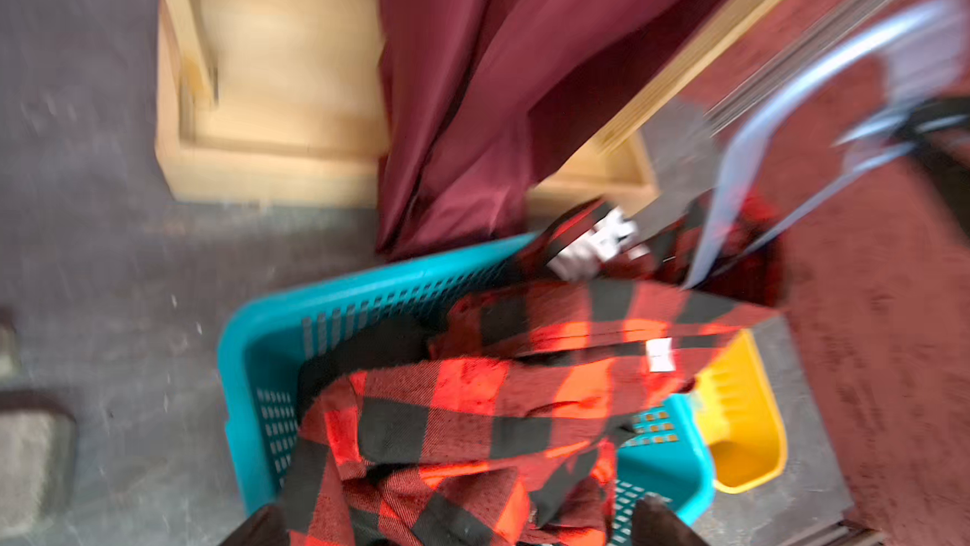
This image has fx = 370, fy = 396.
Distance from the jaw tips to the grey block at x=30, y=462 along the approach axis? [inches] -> 3.9 inches
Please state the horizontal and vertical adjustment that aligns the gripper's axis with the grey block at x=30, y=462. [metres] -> Left 0.260 metres; down 0.091 metres
